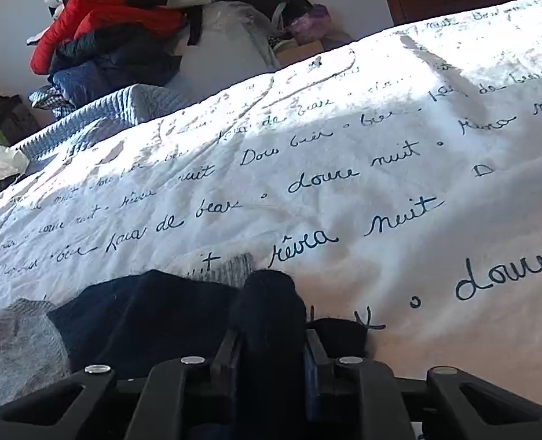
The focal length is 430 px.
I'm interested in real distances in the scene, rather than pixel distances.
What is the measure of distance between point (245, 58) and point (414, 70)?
4.903 feet

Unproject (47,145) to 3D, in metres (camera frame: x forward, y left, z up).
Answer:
(0.949, 0.542, 0.186)

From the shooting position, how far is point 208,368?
0.095m

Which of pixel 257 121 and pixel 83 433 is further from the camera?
pixel 257 121

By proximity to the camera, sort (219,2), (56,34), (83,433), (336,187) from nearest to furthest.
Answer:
(83,433) < (336,187) < (56,34) < (219,2)

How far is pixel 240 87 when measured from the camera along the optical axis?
53.9 centimetres

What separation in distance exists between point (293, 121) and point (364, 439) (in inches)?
13.79

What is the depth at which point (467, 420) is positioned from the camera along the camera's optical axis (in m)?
0.064

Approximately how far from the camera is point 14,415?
2.52 inches

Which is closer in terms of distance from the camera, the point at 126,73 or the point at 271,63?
the point at 126,73

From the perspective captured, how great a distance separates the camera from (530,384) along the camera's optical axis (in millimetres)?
126

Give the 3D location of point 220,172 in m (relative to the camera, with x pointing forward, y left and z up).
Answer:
(0.356, 0.042, 0.040)

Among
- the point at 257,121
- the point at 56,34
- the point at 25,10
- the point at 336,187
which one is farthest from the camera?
the point at 25,10

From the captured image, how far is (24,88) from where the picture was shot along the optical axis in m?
2.387

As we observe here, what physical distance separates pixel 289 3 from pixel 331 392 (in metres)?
2.058

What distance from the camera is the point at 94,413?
6.9 cm

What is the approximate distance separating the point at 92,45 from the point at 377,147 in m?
1.552

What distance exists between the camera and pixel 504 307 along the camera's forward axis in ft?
0.508

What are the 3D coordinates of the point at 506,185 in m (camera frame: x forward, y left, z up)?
(0.201, -0.122, 0.019)

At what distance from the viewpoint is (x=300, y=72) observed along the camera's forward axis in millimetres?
496

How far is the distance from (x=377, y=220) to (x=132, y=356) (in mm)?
145

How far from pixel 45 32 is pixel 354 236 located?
6.301ft

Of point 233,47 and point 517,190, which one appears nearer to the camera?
point 517,190
